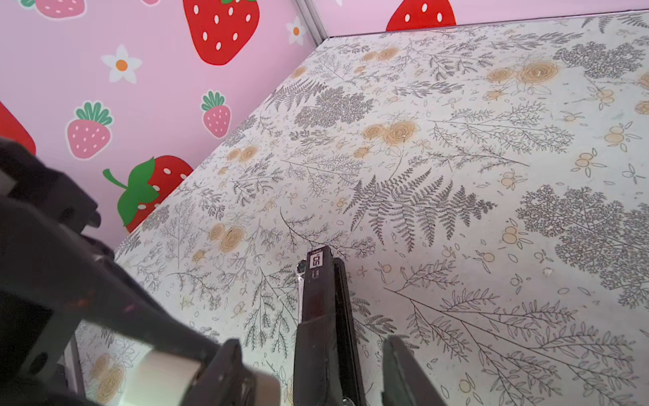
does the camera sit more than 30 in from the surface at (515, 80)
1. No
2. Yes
1. No
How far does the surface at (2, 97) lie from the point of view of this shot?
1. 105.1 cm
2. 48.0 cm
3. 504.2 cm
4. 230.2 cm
2. 48.0 cm
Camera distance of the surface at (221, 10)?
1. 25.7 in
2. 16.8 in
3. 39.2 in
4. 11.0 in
1. 25.7 in
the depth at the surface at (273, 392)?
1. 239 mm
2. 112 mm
2. 112 mm
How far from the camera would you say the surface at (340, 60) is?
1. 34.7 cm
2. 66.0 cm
2. 66.0 cm
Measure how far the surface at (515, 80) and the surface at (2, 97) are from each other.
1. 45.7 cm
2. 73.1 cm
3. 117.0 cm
2. 73.1 cm
